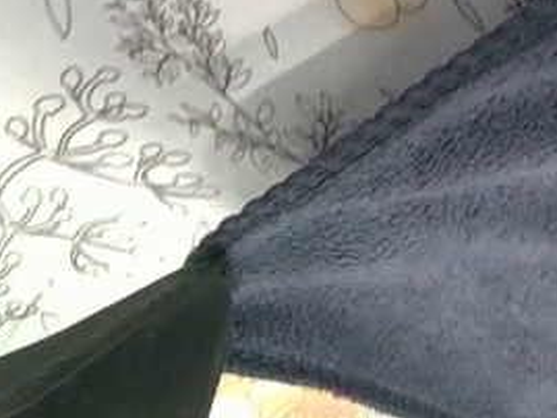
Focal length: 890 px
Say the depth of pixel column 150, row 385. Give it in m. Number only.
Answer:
0.123
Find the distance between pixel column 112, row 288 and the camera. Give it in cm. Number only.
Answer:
19.6
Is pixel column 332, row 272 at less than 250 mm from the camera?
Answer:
yes
